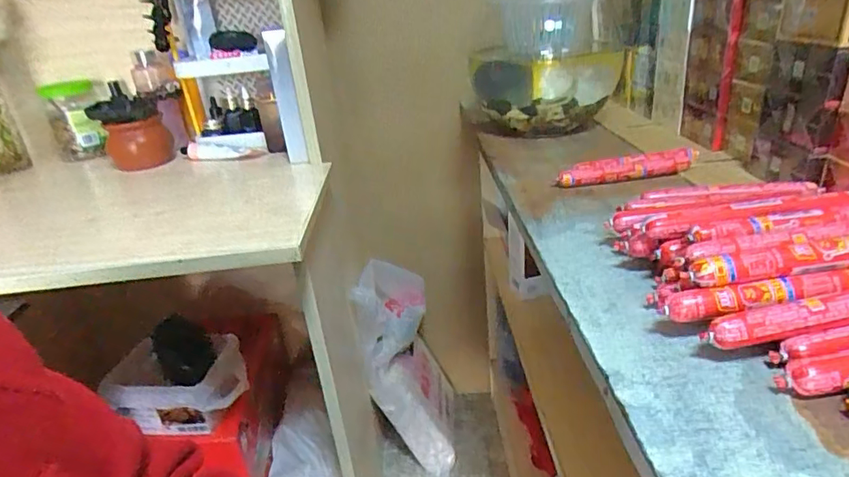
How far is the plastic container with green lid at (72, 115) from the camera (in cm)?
94.1
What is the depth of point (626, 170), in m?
0.61
